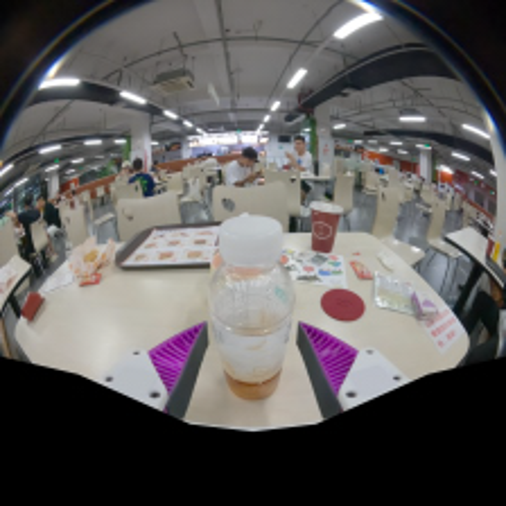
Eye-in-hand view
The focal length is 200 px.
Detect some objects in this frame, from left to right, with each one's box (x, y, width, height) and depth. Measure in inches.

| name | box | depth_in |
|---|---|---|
| red sauce packet | [79, 273, 23, 14] | 15.3 |
| brown serving tray | [115, 221, 106, 50] | 23.6 |
| beige chair | [115, 181, 30, 20] | 75.8 |
| beige chair | [117, 192, 64, 50] | 32.7 |
| beige chair | [212, 181, 77, 52] | 33.7 |
| beige chair | [264, 169, 36, 48] | 70.1 |
| red paper cup | [309, 201, 34, 52] | 18.6 |
| red round coaster | [321, 289, 45, 32] | 13.4 |
| beige chair | [332, 174, 23, 56] | 70.4 |
| red sauce packet | [350, 260, 23, 20] | 17.2 |
| beige chair | [370, 187, 55, 80] | 52.5 |

